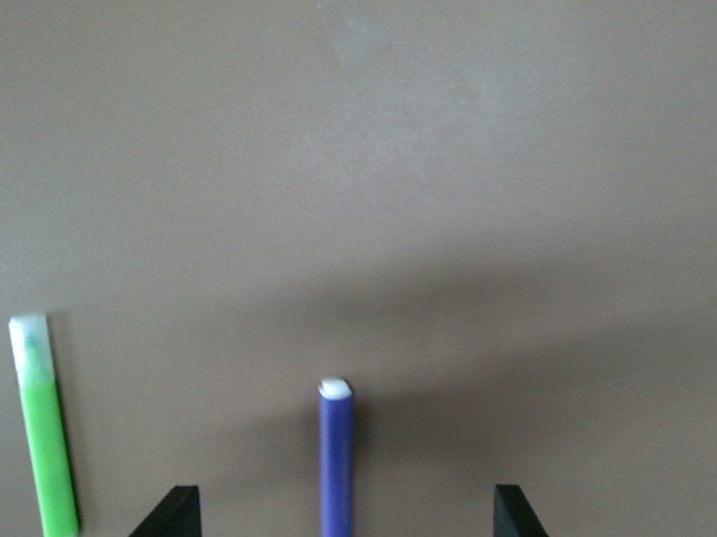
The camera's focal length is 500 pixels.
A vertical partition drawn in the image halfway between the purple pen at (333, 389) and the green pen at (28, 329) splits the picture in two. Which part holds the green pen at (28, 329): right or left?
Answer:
left
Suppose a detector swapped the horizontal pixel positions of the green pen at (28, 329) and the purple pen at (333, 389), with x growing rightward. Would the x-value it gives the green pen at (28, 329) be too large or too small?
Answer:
too large
